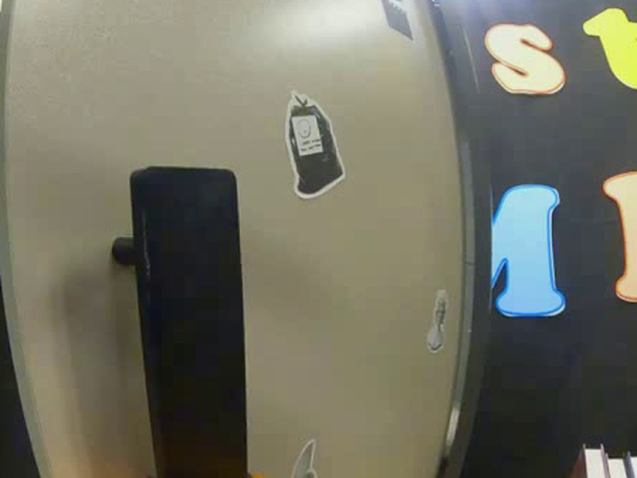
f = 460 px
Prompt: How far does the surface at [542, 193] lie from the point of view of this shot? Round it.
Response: ~95 centimeters

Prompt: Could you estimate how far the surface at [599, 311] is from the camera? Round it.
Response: ~86 centimeters

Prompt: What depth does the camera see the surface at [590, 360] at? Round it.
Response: ~86 centimeters

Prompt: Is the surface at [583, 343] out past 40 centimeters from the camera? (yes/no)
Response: Yes

